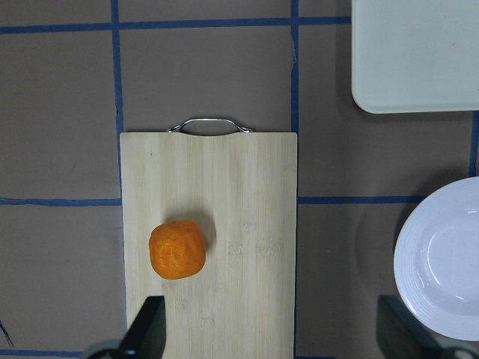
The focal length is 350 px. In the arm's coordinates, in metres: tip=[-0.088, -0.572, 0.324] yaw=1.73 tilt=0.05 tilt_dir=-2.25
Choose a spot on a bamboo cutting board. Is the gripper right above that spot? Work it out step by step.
Bamboo cutting board: at (228, 182)
Where the gripper would land: (260, 205)
Error right in the image ≈ -0.043 m
Error up in the image ≈ 0.032 m
Image right, in the arm's axes = (cos(yaw), sin(yaw)) = (cos(1.73), sin(1.73)) = (-0.159, 0.987)
Image up, in the arm's axes = (-sin(yaw), cos(yaw)) = (-0.987, -0.159)
Move = error right * image right + error up * image up = -0.043 * (-0.159, 0.987) + 0.032 * (-0.987, -0.159) = (-0.025, -0.048) m
Target = tip + move = (-0.088, -0.572) + (-0.025, -0.048) = (-0.113, -0.620) m
Length of the move = sqrt((-0.025)^2 + (-0.048)^2) = 0.054 m
Lined up (within 0.02 m)? 0.054 >= 0.02, so no
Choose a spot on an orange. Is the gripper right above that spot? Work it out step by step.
Orange: at (177, 242)
Where the gripper would land: (260, 205)
Error right in the image ≈ -0.103 m
Error up in the image ≈ -0.034 m
Image right, in the arm's axes = (cos(yaw), sin(yaw)) = (cos(1.73), sin(1.73)) = (-0.159, 0.987)
Image up, in the arm's axes = (-sin(yaw), cos(yaw)) = (-0.987, -0.159)
Move = error right * image right + error up * image up = -0.103 * (-0.159, 0.987) + (-0.034) * (-0.987, -0.159) = (0.050, -0.096) m
Target = tip + move = (-0.088, -0.572) + (0.050, -0.096) = (-0.038, -0.668) m
Length of the move = sqrt(0.050^2 + (-0.096)^2) = 0.108 m
Lined up (within 0.02 m)? 0.108 >= 0.02, so no
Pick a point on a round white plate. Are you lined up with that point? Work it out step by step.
Round white plate: at (436, 253)
Where the gripper would land: (260, 205)
Error right in the image ≈ 0.238 m
Error up in the image ≈ -0.071 m
Image right, in the arm's axes = (cos(yaw), sin(yaw)) = (cos(1.73), sin(1.73)) = (-0.159, 0.987)
Image up, in the arm's axes = (-sin(yaw), cos(yaw)) = (-0.987, -0.159)
Move = error right * image right + error up * image up = 0.238 * (-0.159, 0.987) + (-0.071) * (-0.987, -0.159) = (0.032, 0.246) m
Target = tip + move = (-0.088, -0.572) + (0.032, 0.246) = (-0.056, -0.326) m
Length of the move = sqrt(0.032^2 + 0.246^2) = 0.248 m
Lined up (within 0.02 m)? 0.248 >= 0.02, so no
